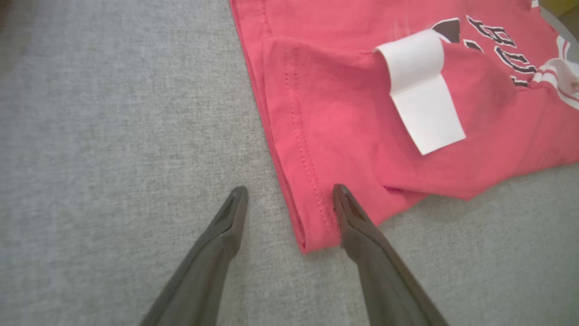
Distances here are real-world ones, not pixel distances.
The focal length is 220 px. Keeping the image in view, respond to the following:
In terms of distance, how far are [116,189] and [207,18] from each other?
0.325 feet

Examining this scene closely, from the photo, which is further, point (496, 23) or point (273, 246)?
point (496, 23)

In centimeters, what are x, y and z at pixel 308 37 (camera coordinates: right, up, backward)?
(1.1, 7.9, -12.8)

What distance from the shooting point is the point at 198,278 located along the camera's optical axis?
2.45 inches

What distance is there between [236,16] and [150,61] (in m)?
0.05

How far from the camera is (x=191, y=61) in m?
0.11

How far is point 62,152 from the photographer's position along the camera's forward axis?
0.274 ft

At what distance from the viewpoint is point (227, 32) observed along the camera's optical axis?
0.389 feet

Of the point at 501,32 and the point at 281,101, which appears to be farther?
the point at 501,32

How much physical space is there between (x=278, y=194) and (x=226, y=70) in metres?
0.07

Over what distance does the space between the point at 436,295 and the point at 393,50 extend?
0.13 meters

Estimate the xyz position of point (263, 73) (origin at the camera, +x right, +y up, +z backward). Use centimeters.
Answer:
(-1.3, 5.2, -11.4)

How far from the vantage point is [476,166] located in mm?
121

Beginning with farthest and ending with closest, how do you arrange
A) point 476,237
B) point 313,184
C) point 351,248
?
point 476,237
point 313,184
point 351,248

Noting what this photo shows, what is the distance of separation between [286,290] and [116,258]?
69 mm

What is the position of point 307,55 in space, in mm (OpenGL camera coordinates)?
(9, 58, -108)

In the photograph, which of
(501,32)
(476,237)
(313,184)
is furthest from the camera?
(501,32)

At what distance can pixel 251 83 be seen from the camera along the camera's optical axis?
0.373 ft

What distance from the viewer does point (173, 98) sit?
0.331 feet

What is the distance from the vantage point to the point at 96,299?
0.253ft

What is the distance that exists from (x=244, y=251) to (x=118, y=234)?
49 mm

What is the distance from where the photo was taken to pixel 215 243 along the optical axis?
73mm
